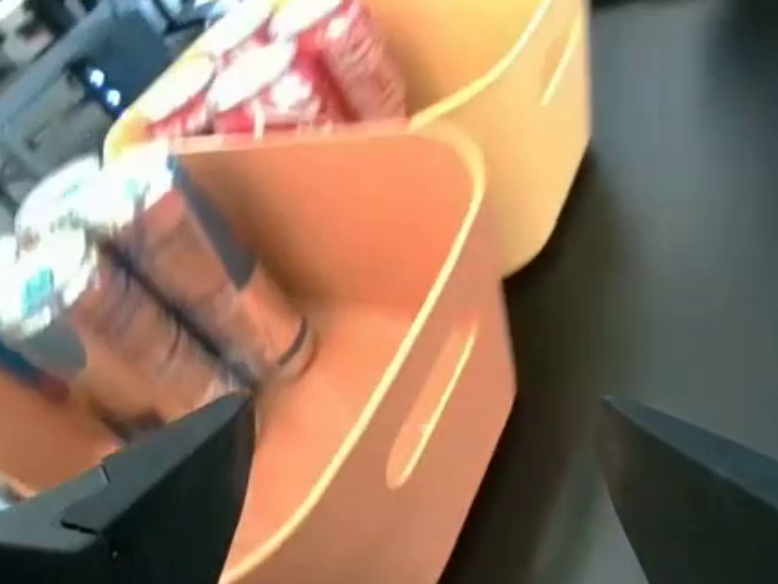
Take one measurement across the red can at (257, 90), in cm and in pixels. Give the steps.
True size ≈ 6.3 cm
Edge pixels: (209, 99), (325, 79)
Size in the image = √((325 − 209)² + (99 − 79)²) = 118 px
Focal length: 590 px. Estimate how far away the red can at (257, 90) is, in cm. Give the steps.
Distance from the camera = focal length × true size / size in the image = 590 × 6.3 / 118 = 31.5 cm
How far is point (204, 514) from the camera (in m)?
0.083
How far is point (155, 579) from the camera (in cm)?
6.9
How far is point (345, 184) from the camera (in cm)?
25.4
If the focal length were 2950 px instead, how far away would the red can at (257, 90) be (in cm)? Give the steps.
Distance from the camera = focal length × true size / size in the image = 2950 × 6.3 / 118 = 157.5 cm
